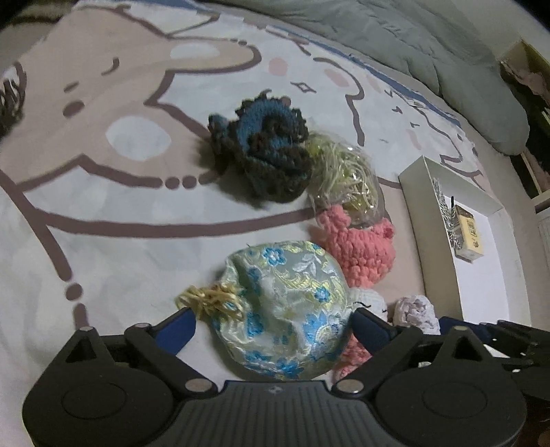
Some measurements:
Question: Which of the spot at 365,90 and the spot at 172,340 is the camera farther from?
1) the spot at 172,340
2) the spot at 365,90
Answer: 2) the spot at 365,90

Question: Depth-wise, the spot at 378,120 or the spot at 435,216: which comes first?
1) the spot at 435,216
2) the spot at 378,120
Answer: 1) the spot at 435,216

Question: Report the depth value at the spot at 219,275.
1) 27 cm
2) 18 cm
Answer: 2) 18 cm

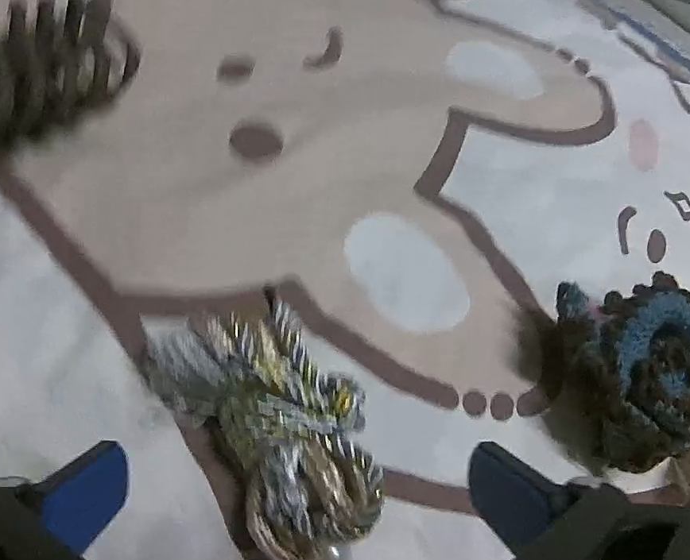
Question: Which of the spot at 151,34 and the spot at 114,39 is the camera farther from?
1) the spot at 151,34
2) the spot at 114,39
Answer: 1) the spot at 151,34

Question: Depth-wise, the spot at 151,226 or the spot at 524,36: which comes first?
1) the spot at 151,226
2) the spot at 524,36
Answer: 1) the spot at 151,226

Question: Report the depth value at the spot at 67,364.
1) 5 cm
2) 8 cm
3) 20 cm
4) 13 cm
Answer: 3) 20 cm

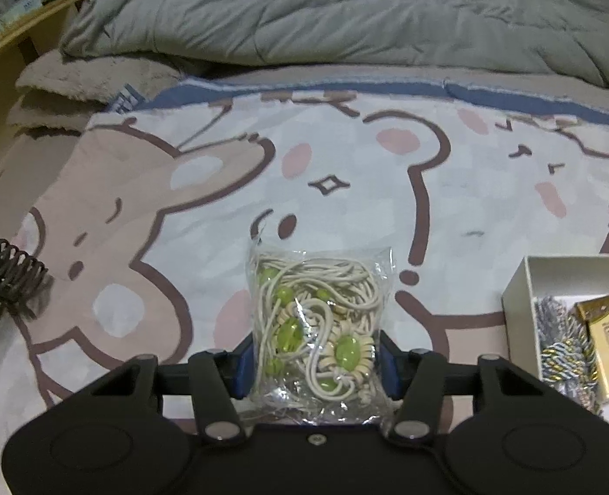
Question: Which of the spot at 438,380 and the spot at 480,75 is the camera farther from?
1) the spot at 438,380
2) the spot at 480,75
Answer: 2) the spot at 480,75

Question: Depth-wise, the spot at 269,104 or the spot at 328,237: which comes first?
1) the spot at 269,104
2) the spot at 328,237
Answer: 2) the spot at 328,237

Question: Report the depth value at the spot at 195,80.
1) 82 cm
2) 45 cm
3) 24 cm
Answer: 2) 45 cm

